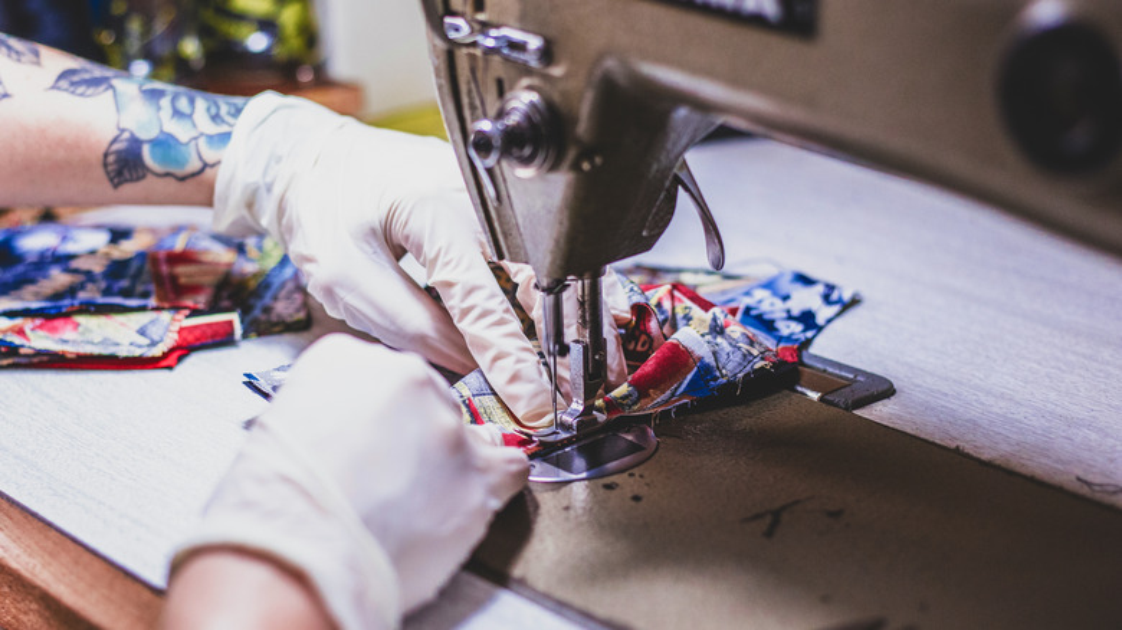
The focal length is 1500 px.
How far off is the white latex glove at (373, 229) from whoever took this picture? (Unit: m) approx. 0.539 meters
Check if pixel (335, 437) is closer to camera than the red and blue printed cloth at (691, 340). yes
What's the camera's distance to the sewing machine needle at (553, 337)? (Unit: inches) approx. 18.3 inches
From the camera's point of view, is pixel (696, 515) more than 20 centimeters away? yes
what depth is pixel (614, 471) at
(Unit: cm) approx. 45.8 centimeters
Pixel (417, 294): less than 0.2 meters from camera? no
